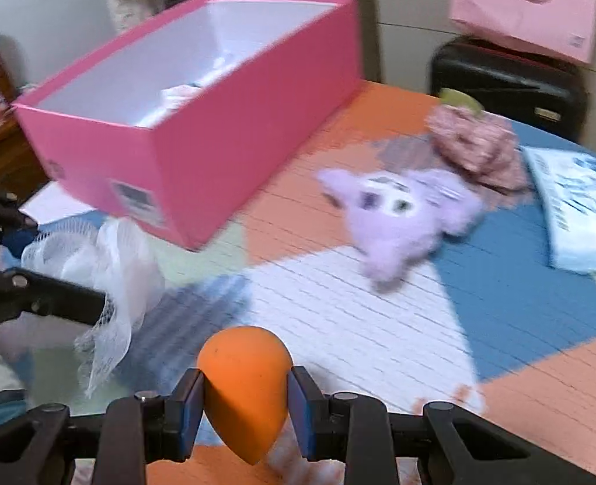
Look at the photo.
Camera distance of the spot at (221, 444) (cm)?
21.5 centimetres
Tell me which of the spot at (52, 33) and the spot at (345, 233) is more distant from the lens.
the spot at (52, 33)
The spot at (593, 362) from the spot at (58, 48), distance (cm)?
171.4 centimetres
